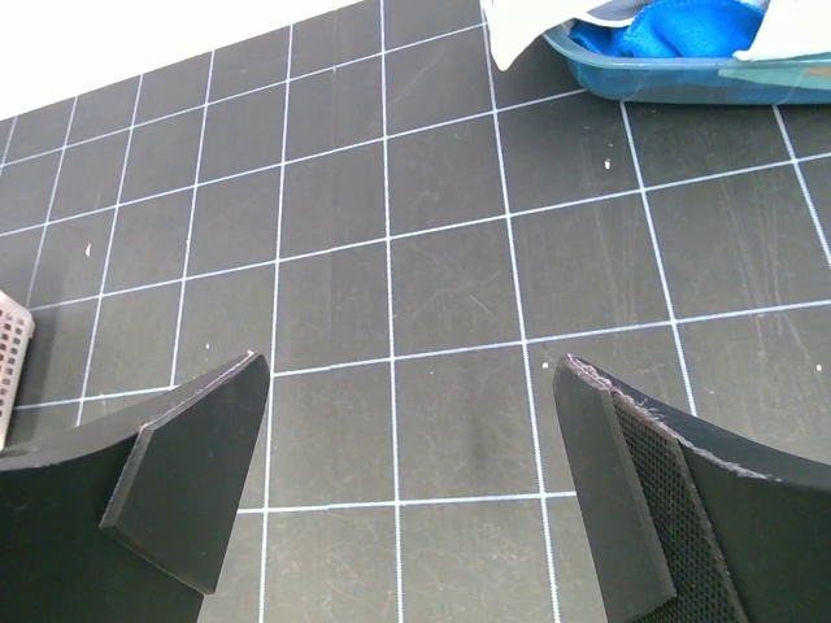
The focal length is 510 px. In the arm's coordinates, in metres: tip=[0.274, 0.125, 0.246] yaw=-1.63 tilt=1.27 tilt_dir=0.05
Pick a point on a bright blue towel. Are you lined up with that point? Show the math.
Bright blue towel: pixel (670, 29)
Spot straight below the gripper: (518, 453)
Offset right in the image ≈ 0.132 m
Offset up in the image ≈ 0.266 m
Image right, in the arm's axes = (cos(yaw), sin(yaw)) = (cos(-1.63), sin(-1.63)) = (-0.059, -0.998)
Image up, in the arm's axes = (-sin(yaw), cos(yaw)) = (0.998, -0.059)
Move = offset right × image right + offset up × image up = 0.132 × (-0.059, -0.998) + 0.266 × (0.998, -0.059) = (0.258, -0.147) m
Goal = tip + move = (0.274, 0.125) + (0.258, -0.147) = (0.532, -0.022) m
Distance to move = √(0.258² + (-0.147)²) = 0.297 m
Lined up (within 0.02 m)? 0.297 ≥ 0.02, so no
